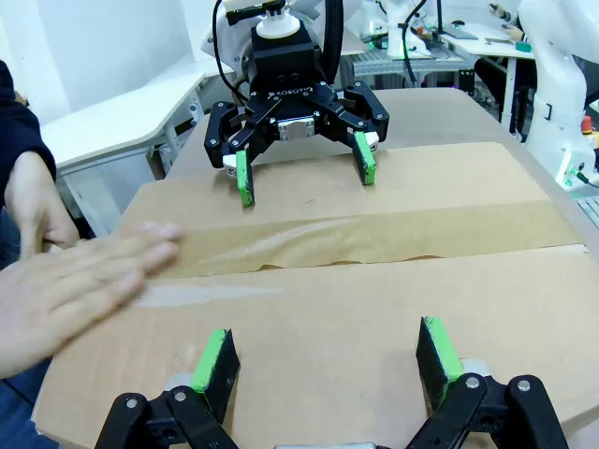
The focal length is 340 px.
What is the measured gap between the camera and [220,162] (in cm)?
26.8

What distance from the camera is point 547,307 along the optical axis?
13.7 centimetres

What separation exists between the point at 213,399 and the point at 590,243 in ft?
1.34

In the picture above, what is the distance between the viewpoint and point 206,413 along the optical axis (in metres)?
0.09

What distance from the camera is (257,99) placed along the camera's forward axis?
28.8cm

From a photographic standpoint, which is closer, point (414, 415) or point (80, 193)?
point (414, 415)

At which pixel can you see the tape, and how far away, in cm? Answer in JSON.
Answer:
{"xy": [374, 239], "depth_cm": 20.9}

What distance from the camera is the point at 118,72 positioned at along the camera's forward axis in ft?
5.41

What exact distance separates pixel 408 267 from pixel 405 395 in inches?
3.18

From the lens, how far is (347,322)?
156 mm

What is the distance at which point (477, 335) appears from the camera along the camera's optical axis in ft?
0.45

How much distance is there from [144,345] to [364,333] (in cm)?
11.3

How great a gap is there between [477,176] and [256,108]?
0.19m

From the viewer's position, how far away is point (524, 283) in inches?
5.96

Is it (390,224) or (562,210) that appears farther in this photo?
(562,210)

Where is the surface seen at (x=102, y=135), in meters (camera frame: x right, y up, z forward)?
(-0.541, 0.259, 0.799)

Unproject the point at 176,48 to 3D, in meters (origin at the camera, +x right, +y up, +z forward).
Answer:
(-1.006, 1.483, 2.375)

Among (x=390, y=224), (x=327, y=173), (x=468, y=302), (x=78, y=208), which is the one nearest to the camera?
(x=468, y=302)
